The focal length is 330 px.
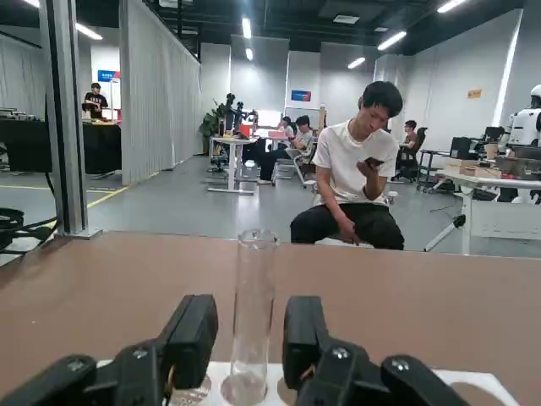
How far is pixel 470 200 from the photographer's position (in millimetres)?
2206

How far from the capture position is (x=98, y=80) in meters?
5.869

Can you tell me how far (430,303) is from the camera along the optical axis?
456 mm

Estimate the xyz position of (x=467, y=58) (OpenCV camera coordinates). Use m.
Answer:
(3.253, -2.479, 5.434)

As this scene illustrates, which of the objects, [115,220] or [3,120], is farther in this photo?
[3,120]

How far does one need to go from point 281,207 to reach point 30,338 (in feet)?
11.932

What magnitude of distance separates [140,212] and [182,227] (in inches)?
25.12

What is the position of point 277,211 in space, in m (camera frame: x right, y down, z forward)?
(0.053, 0.052, 3.803)

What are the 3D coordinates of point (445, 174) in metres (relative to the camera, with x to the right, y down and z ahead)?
(1.272, -0.236, 2.407)

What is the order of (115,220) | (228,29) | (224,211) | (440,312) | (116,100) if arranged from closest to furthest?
(440,312), (115,220), (224,211), (116,100), (228,29)

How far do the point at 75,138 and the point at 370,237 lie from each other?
4.277 ft

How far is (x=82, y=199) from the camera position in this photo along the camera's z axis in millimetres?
607

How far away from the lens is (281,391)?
0.163 meters

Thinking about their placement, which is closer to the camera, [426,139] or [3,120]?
[3,120]

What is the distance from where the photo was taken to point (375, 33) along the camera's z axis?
6120 mm

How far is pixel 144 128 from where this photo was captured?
4901mm

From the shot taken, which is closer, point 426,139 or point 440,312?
point 440,312

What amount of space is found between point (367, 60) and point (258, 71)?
6.931 feet

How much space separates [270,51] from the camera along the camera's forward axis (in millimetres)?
6355

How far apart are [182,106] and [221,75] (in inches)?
40.28

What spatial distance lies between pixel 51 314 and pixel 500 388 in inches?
16.67

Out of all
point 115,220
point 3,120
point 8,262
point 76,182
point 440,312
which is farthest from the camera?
point 3,120

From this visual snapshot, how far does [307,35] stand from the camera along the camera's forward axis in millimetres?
6234
